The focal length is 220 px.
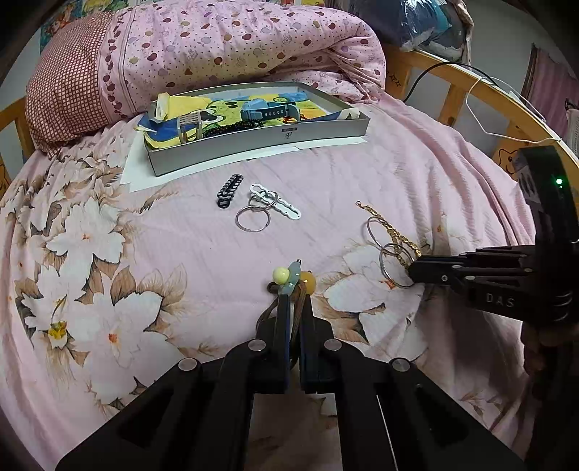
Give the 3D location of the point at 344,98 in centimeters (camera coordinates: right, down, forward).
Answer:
(13.7, -36.9, 46.5)

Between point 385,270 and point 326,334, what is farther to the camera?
point 385,270

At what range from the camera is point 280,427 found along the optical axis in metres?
0.09

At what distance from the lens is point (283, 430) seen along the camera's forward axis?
92 mm

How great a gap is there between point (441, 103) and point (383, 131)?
0.30 m

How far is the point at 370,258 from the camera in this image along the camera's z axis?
181 millimetres

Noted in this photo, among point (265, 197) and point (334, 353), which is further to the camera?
point (265, 197)

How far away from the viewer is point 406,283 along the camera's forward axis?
16.7 cm

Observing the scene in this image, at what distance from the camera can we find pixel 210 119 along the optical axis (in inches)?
12.90

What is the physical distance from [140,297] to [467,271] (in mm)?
235

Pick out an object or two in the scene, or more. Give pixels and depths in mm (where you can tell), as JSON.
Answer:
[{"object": "white clip", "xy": [280, 206], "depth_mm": 210}, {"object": "brown cord bracelet", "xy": [294, 279]}, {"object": "rolled pink quilt", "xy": [235, 43]}, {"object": "keyring", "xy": [237, 221]}, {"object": "black clip", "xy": [227, 190], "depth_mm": 213}, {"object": "grey box", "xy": [253, 144], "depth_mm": 265}]

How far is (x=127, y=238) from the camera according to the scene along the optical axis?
0.16 meters

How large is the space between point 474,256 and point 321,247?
14.0cm

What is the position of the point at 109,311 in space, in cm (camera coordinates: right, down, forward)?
(-13.4, 4.9, 11.9)

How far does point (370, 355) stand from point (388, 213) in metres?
0.15

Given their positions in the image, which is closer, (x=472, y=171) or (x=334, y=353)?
(x=334, y=353)

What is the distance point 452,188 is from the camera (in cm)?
26.1

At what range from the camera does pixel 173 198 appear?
0.20 metres
